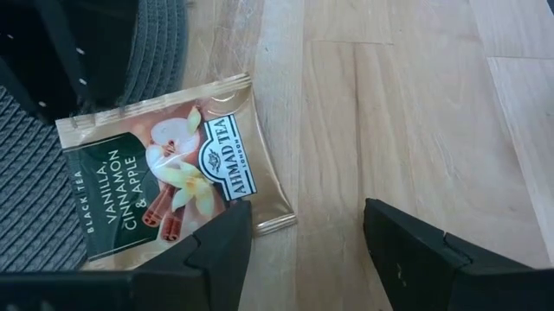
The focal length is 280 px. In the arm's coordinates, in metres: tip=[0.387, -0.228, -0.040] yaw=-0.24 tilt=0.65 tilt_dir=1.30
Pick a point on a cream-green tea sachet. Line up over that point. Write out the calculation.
Cream-green tea sachet: pixel (169, 168)
Spot straight below the gripper: (304, 208)
Offset right in the image: about -0.053 m
Offset up in the image: about 0.013 m
Image right, in the arm's axes = (cos(yaw), sin(yaw)) = (cos(-0.24), sin(-0.24)) = (0.971, -0.238)
Image up, in the arm's axes = (-sin(yaw), cos(yaw)) = (0.238, 0.971)
Move = offset right * image right + offset up * image up = -0.053 * (0.971, -0.238) + 0.013 * (0.238, 0.971) = (-0.048, 0.025) m
Goal = tip + move = (0.387, -0.228) + (-0.048, 0.025) = (0.339, -0.203) m
Length of the move = sqrt((-0.048)^2 + 0.025^2) = 0.054 m
Lined up before moving (within 0.02 m)? 0.054 >= 0.02, so no
